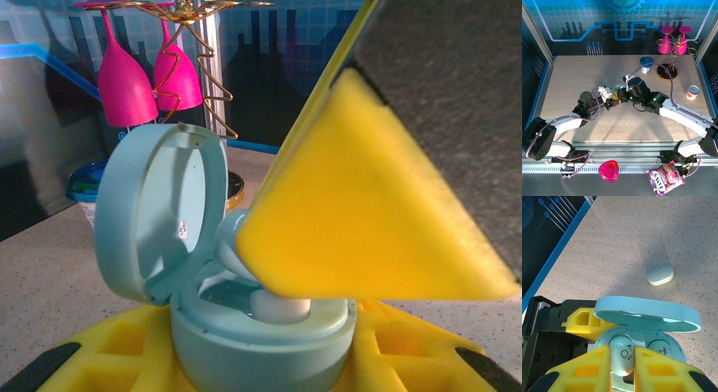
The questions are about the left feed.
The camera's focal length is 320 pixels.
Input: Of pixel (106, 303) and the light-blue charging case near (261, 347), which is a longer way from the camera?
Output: That's pixel (106, 303).
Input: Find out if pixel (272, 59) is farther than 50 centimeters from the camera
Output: Yes
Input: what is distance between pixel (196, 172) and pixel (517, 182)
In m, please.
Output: Straight line: 0.079 meters.
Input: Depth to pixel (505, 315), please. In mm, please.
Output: The camera is 335 millimeters from pixel (505, 315).
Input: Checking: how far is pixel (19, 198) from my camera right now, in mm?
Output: 491 millimeters or so.
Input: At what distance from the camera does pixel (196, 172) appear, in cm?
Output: Depth: 9.7 centimeters.
